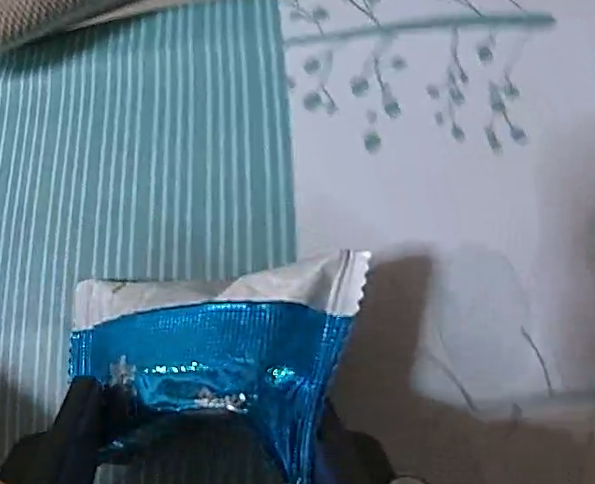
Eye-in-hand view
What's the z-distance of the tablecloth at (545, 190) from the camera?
14.8 centimetres
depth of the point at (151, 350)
10.6 centimetres
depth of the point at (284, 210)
14.9 centimetres
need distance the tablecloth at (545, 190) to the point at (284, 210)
7.8 centimetres
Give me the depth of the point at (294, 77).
16.1 centimetres
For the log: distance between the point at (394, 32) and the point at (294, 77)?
3.8 centimetres
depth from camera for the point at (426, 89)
15.8 centimetres
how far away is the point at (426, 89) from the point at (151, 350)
11.1 centimetres
